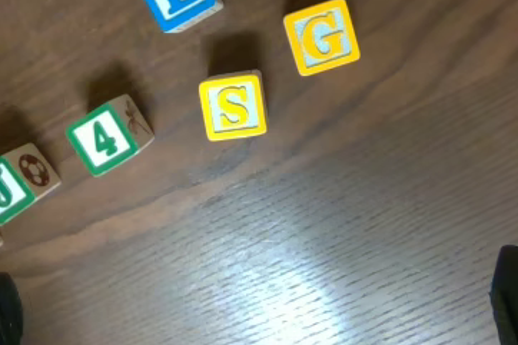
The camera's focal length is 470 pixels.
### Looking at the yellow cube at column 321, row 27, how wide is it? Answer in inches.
Approximately 1.2 inches

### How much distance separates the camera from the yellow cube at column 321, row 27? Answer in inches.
Approximately 8.6 inches

